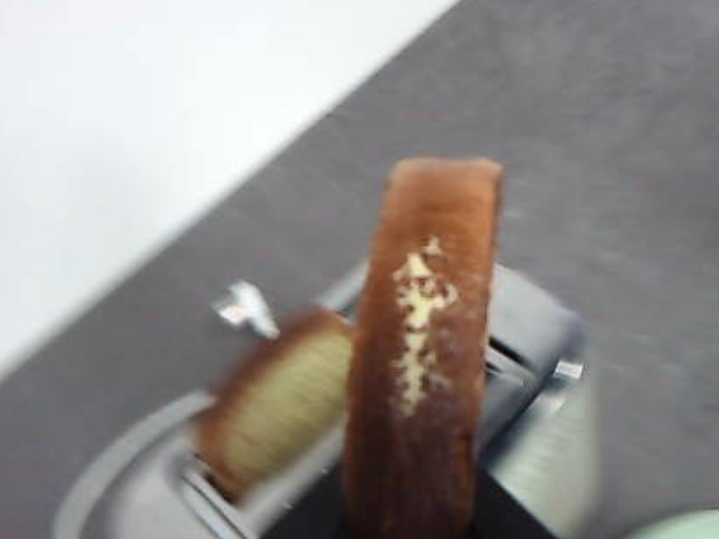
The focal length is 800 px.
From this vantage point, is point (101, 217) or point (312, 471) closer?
point (312, 471)

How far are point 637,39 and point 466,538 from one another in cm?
80.1

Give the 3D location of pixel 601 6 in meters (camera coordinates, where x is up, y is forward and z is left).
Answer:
(0.279, 0.852, -0.257)

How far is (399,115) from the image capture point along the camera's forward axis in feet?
2.744

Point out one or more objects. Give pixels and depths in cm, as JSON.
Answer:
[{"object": "toaster", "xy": [536, 413], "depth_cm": 37.9}, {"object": "bread", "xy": [423, 360], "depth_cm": 8.9}]

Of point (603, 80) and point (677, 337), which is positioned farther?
point (603, 80)

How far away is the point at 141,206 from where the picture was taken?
794mm

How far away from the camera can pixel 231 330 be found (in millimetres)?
716

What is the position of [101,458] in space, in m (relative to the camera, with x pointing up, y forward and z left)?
(-0.157, 0.668, 0.212)

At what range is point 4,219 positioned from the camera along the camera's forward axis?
27.96 inches

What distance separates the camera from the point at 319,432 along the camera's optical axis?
42.0 centimetres

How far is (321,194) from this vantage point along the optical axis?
79.5cm

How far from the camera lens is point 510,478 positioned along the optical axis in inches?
14.75

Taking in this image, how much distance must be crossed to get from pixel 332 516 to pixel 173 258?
2.375ft

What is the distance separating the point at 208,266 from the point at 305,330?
1.289 ft

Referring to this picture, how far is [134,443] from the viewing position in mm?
669

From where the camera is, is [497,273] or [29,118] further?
[29,118]

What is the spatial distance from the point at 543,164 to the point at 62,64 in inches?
16.61
